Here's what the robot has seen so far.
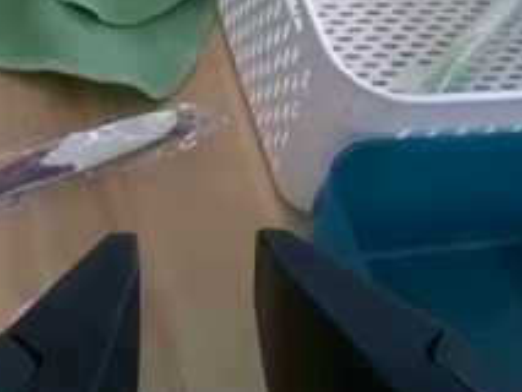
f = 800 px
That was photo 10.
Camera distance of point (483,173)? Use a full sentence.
Judging by eye, point (483,173) is 29.2 centimeters from the camera.
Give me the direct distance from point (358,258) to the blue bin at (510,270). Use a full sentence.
A straight line from point (358,258) to the blue bin at (510,270) would be 11.4 centimeters long.
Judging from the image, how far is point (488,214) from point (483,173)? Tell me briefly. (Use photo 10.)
Straight-line distance, point (488,214) to point (483,173): 2.9 centimeters.
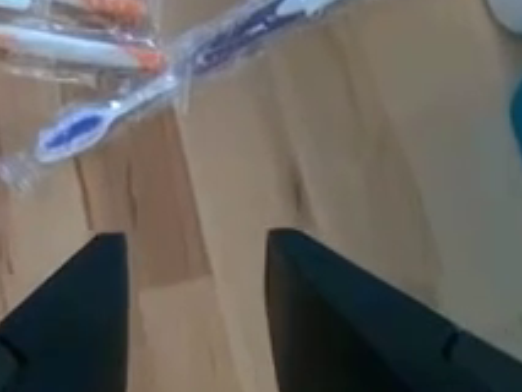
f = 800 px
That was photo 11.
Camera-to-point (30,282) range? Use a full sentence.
The range from the camera to point (30,282) is 29.4 centimeters.
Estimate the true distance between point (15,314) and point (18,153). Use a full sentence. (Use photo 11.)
The 3D distance between point (15,314) and point (18,153) comes to 23.9 centimeters.
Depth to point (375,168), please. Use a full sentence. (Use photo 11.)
The distance from the camera to point (375,168) is 32.6 centimeters.
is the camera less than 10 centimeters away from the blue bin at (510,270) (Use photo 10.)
no
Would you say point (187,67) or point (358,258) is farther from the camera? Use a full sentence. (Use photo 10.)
Of point (187,67) and point (358,258), the more remote from the camera is point (187,67).
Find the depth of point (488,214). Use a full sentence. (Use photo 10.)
Point (488,214) sits 31.6 centimeters from the camera.
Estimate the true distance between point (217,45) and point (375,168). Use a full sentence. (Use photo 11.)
Measured point to point, point (217,45) and point (375,168) are 8.0 centimeters apart.
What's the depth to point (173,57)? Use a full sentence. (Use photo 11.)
The depth of point (173,57) is 31.8 centimeters.
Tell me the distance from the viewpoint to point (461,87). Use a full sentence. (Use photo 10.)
Seen from the camera, point (461,87) lies at a depth of 37.7 centimeters.
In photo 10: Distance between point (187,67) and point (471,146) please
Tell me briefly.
Straight-line distance, point (187,67) to point (471,146): 12.5 centimeters.
